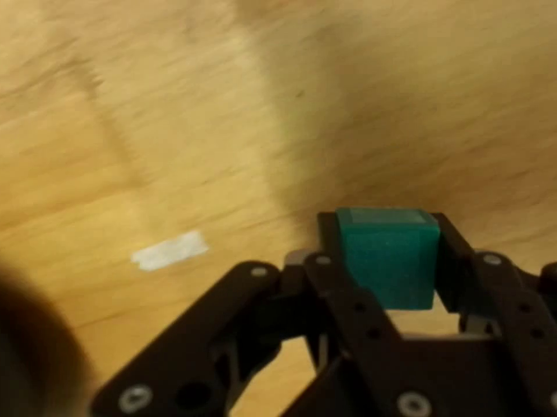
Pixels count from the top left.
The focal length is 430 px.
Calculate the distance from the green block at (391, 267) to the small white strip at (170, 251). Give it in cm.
12.1 centimetres
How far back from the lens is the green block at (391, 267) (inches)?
5.7 inches
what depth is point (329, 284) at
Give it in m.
0.111 metres
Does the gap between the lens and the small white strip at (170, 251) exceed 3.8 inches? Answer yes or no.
yes
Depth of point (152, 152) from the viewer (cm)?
20.2 centimetres
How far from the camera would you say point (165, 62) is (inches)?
7.3 inches
